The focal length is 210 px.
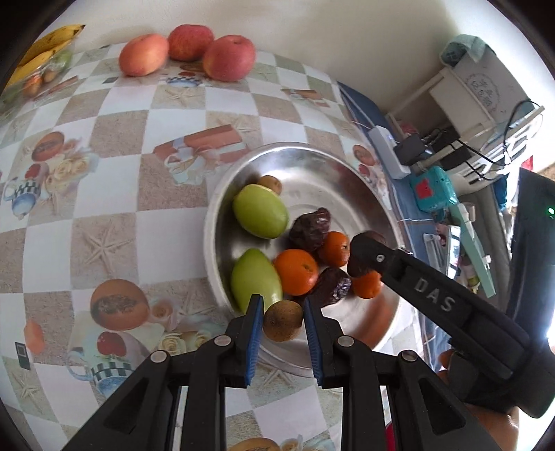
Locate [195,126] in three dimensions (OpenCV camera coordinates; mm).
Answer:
(-89, -122, 184)

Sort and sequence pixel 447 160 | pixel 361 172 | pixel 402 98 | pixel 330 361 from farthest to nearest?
pixel 402 98 > pixel 447 160 > pixel 361 172 > pixel 330 361

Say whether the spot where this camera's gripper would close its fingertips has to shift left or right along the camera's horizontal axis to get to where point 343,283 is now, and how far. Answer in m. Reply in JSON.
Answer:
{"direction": "right", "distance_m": 0.056}

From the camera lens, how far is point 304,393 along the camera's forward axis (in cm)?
16.3

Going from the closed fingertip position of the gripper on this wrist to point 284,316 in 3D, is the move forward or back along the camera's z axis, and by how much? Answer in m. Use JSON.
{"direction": "back", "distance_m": 0.020}

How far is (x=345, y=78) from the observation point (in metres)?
0.399

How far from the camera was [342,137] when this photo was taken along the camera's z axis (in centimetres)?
28.7

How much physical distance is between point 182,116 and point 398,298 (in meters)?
0.312

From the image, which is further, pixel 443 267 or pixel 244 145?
pixel 443 267

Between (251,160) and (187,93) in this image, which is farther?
(187,93)

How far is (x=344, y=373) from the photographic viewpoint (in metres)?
0.061

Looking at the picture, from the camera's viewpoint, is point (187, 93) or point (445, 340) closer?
point (187, 93)

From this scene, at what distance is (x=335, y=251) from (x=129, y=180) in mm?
199

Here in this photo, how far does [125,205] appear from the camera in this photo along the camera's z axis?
0.141 m

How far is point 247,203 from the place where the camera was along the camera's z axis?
0.160 metres

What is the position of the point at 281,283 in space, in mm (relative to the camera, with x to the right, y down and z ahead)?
(0, 31, 163)

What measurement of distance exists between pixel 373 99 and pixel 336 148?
386mm

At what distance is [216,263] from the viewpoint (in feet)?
0.449

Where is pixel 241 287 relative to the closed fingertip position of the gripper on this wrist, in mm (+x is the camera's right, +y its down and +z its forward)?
(-27, -5, 11)

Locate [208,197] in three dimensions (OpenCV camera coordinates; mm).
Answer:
(-64, -41, 178)

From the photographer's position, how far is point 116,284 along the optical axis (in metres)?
0.123

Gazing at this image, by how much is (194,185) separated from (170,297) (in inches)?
3.87

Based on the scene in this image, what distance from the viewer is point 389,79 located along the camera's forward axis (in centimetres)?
39.1

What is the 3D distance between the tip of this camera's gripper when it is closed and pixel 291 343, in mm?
65

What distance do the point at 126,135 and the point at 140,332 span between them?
18.1 centimetres

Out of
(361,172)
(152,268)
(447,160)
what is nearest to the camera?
(152,268)

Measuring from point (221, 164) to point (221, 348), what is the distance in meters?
0.171
